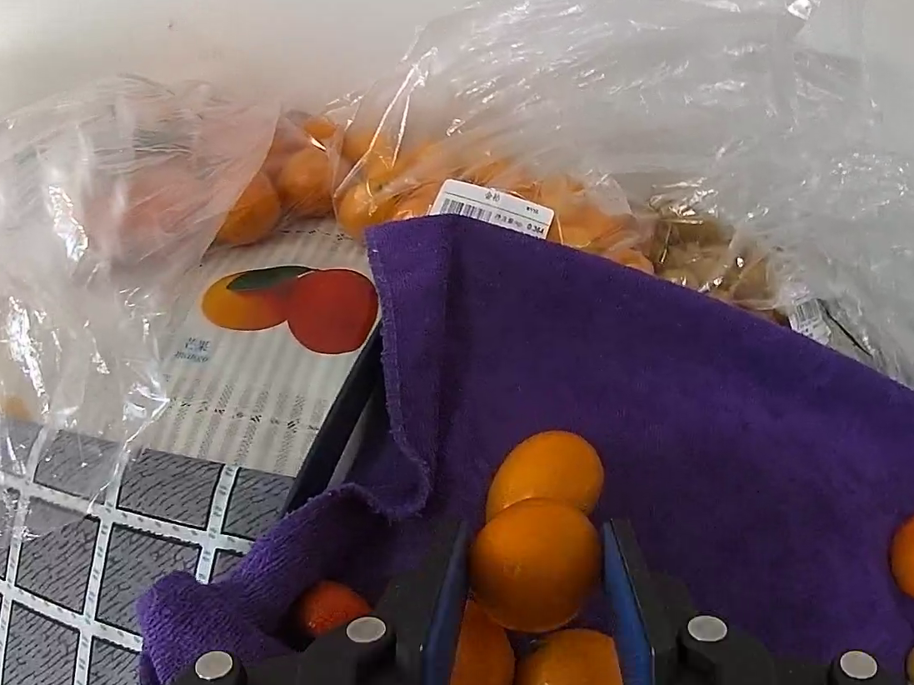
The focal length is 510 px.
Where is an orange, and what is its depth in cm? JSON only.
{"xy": [535, 562], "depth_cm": 10.7}
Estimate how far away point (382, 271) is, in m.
0.177
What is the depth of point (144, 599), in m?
0.084
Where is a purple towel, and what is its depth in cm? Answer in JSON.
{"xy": [766, 464], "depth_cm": 21.0}
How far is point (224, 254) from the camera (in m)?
0.214
